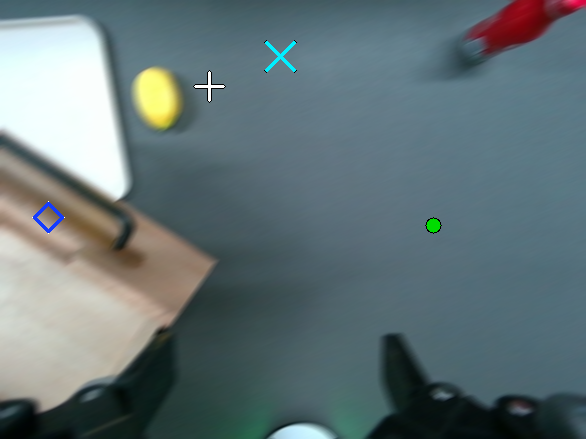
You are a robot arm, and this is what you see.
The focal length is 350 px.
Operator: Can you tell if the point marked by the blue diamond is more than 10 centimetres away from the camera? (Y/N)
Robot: Y
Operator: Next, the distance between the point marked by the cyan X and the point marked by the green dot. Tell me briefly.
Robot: Somewhere around 36.3 centimetres.
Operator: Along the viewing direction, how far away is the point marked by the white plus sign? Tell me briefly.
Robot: Looks like 52.9 centimetres.
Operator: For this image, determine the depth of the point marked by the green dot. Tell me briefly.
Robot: Maybe 58.7 centimetres.
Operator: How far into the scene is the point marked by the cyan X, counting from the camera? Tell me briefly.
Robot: 52.2 centimetres.
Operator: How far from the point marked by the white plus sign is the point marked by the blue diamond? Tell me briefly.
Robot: ~36.8 centimetres
